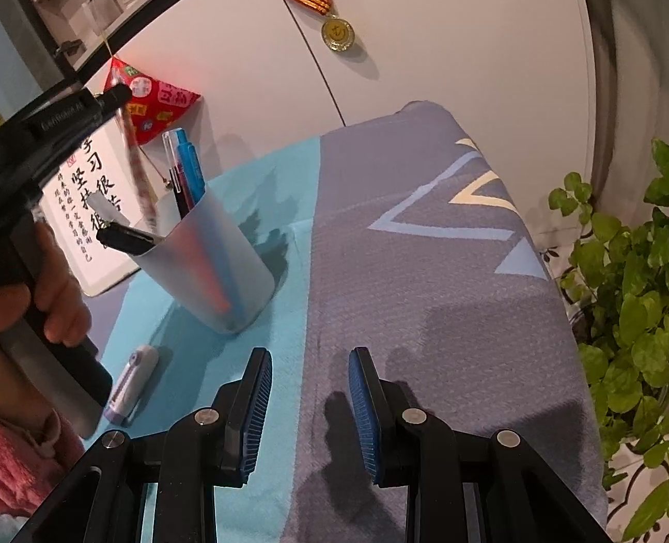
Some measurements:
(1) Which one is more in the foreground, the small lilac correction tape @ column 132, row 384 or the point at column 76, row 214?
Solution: The small lilac correction tape @ column 132, row 384.
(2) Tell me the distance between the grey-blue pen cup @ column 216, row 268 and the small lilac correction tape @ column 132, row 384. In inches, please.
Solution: 5.3 inches.
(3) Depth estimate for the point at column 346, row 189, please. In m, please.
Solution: 0.293 meters.
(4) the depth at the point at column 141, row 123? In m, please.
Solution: 0.455 meters.
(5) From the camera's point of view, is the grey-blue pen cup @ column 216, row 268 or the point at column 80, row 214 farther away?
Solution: The point at column 80, row 214.
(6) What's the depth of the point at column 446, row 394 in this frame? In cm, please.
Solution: 14.6 centimeters.
